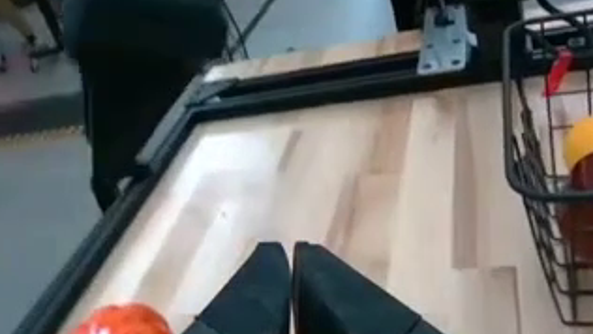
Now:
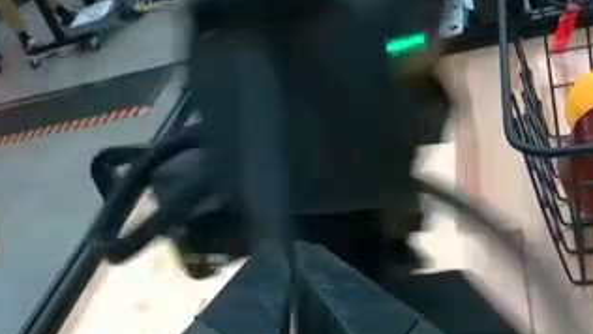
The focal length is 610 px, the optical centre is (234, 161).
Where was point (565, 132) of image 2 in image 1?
[562, 173]
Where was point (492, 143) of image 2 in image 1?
[490, 179]
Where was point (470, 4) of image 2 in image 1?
[472, 40]
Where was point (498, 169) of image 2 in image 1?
[495, 206]
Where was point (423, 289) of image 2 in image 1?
moved
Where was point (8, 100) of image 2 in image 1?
[6, 102]
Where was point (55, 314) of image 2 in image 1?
[50, 325]
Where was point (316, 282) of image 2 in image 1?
on the gripper
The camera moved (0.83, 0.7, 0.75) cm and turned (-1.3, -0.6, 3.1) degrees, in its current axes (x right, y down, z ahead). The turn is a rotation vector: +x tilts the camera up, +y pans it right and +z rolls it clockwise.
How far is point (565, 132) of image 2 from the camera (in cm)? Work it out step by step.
Match in image 1: (562, 173)
Lens distortion: small
With the camera's turn undone = (562, 173) rotated by (1.3, 0.6, -3.1) degrees = (570, 141)
Parallax in y = 141 − 132 = 9 px, too small to triangulate
Depth by eye ≈ 47.4 cm
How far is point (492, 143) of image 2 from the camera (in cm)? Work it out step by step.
Match in image 1: (490, 179)
Lens distortion: small
With the camera's turn undone = (490, 179) rotated by (1.3, 0.6, -3.1) degrees = (498, 151)
Parallax in y = 151 − 143 = 8 px, too small to triangulate
Depth by eye ≈ 49.9 cm
